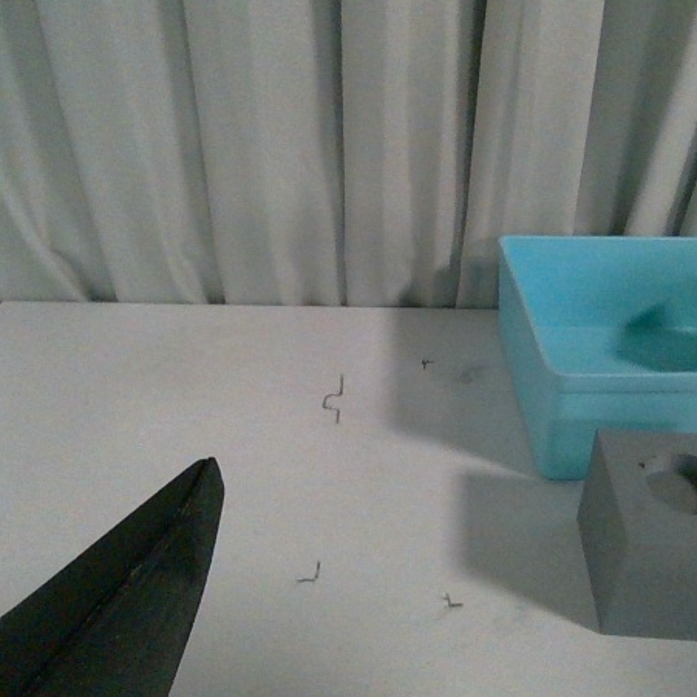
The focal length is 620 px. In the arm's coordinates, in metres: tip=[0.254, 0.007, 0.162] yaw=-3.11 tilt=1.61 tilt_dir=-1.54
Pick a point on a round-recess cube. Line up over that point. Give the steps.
Round-recess cube: pixel (665, 535)
Where the gripper would land: below the image
Gap right in the image ~ 0.133 m
Gap up in the image ~ 0.151 m
Image right, in the arm's axes = (cos(yaw), sin(yaw)) = (cos(-3.11), sin(-3.11)) = (-1.000, -0.032)
Image up, in the arm's axes = (-sin(yaw), cos(yaw)) = (0.032, -1.000)
Move = gap right * image right + gap up * image up = 0.133 * (-1.000, -0.032) + 0.151 * (0.032, -1.000) = (-0.128, -0.155) m
New position = tip + move = (0.254, 0.007) + (-0.128, -0.155) = (0.126, -0.148) m
Length of the move = sqrt((-0.128)**2 + (-0.155)**2) = 0.201 m
Lined up before the move (within 0.02 m)? 0.201 >= 0.02, so no
